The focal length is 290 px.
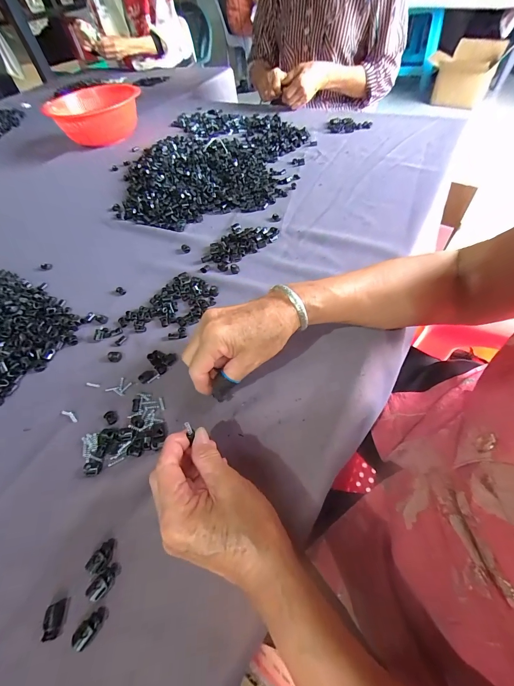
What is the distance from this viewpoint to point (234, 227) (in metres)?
0.500

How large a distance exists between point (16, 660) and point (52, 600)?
0.116 ft

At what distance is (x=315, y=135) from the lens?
70.3cm

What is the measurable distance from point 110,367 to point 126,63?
1601mm

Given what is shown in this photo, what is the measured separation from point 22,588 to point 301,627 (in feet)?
0.758

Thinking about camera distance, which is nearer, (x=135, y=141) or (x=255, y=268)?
(x=255, y=268)

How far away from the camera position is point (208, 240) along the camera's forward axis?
19.54 inches

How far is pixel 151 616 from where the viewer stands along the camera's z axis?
0.216 meters

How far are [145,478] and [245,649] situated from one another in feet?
0.494

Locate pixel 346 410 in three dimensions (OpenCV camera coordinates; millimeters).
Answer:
(91, 69, 300)

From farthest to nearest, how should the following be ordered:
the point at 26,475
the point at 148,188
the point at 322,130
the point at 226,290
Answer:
1. the point at 322,130
2. the point at 148,188
3. the point at 226,290
4. the point at 26,475

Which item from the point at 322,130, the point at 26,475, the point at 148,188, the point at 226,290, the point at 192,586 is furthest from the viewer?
the point at 322,130

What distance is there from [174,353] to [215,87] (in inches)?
51.87

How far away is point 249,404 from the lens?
12.28 inches

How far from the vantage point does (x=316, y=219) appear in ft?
1.612

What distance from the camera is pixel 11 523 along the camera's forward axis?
0.268 meters

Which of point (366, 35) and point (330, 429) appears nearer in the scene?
point (330, 429)

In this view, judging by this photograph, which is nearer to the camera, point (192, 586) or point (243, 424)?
point (192, 586)

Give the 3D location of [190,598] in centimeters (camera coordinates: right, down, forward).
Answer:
(-5.0, 19.3, 22.1)

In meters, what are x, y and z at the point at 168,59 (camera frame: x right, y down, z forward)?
(-0.389, -1.247, 1.289)

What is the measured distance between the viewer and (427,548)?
0.250m

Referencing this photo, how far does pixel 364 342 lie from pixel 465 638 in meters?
0.255

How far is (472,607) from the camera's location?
21.9 centimetres
